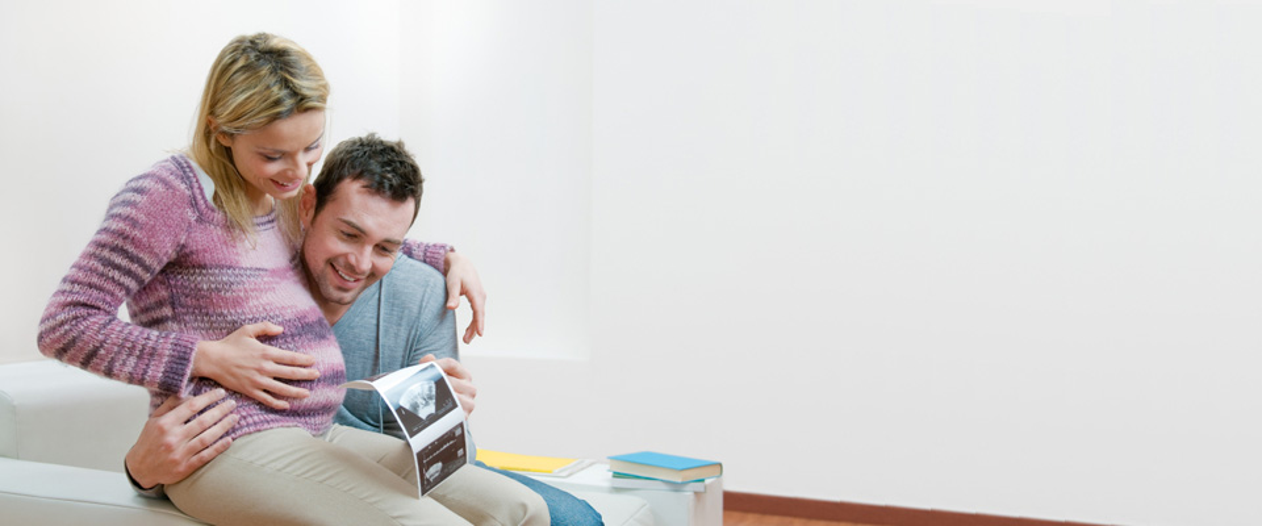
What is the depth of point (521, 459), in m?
2.357
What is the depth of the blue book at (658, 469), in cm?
218.6
